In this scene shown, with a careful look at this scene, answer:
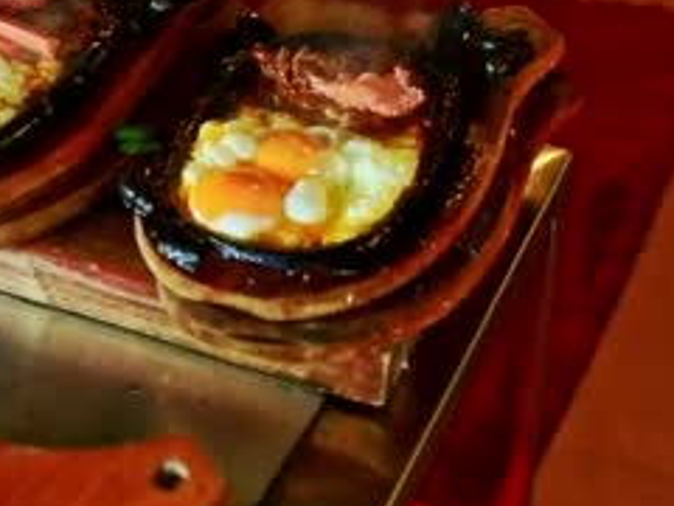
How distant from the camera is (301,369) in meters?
0.91

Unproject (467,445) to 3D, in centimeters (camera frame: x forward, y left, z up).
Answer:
(189, -16, -23)

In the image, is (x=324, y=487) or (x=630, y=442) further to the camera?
(x=630, y=442)

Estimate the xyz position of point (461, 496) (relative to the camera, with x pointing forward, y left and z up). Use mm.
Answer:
(1740, -137, -268)

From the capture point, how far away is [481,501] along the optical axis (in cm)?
161

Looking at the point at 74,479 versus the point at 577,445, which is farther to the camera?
the point at 577,445

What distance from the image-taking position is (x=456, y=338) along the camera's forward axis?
97cm

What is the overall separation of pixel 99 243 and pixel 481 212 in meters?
0.23

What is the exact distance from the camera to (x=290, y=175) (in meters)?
0.89

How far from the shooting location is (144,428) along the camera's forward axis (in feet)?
2.99

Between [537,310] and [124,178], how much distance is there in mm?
391

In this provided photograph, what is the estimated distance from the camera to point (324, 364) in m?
0.90

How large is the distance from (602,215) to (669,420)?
39cm

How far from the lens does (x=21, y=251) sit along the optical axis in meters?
0.94

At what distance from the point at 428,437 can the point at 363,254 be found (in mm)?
133

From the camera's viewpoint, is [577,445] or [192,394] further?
[577,445]

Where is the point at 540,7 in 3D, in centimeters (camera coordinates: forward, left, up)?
(267, -35, 42)

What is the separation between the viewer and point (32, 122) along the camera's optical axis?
0.93 metres

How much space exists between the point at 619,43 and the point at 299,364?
6.04 feet

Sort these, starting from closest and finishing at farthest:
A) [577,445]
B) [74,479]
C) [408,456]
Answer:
[74,479], [408,456], [577,445]

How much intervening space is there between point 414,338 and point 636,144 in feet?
5.17

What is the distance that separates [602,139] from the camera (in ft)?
7.97

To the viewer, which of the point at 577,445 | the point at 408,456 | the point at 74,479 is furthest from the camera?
the point at 577,445
